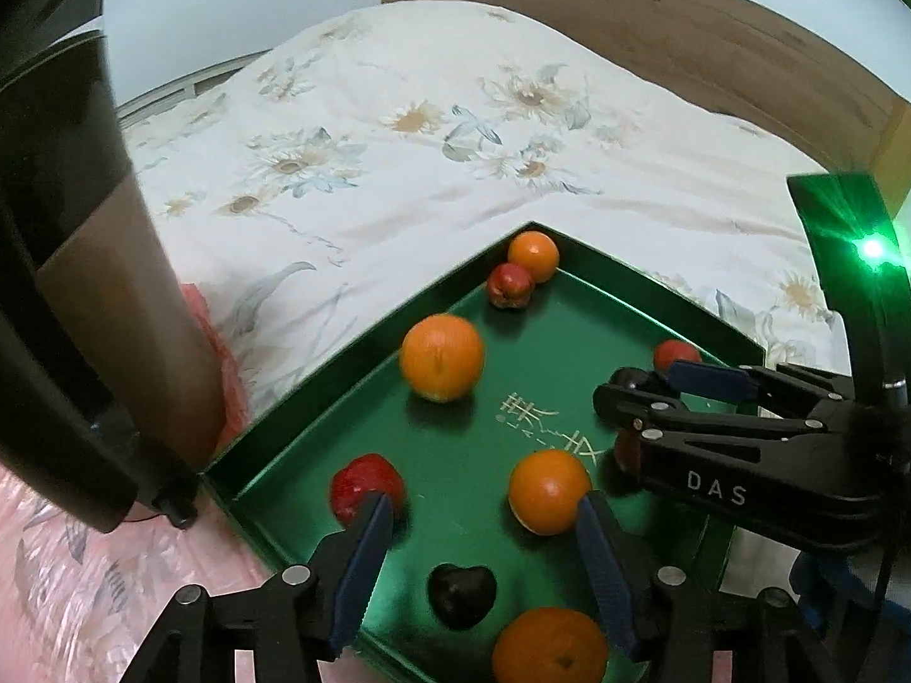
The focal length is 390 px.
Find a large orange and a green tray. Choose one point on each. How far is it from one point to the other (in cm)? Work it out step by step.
Large orange: pixel (441, 357), depth ≈ 18.4 cm
Green tray: pixel (328, 408), depth ≈ 20.2 cm
Offset in the image plane ≈ 7.0 cm
Depth offset = 20.2 − 18.4 = 1.8 cm
Straight-line distance = √(offset in the image plane² + depth offset²) = √(7.0² + 1.8²) = 7.2 cm
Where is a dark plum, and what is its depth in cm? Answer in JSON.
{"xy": [461, 594], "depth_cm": 13.5}
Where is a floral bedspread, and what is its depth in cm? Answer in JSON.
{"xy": [415, 131], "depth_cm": 43.0}
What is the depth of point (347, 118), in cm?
44.5
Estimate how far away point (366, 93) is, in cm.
45.4
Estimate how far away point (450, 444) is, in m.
0.200
